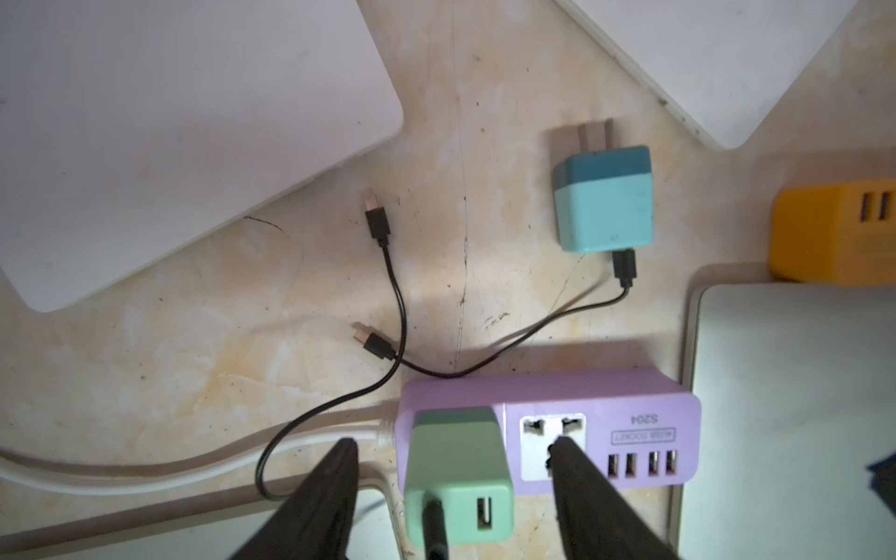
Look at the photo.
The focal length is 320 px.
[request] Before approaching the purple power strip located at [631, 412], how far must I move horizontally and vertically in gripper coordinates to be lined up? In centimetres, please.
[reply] Right: 9.1 centimetres, then down: 4.1 centimetres.
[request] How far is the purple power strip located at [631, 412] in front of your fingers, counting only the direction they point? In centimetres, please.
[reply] Around 5.1 centimetres.
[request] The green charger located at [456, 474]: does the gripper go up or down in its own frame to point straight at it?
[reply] Down.
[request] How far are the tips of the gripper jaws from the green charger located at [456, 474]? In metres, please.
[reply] Around 0.025 metres.
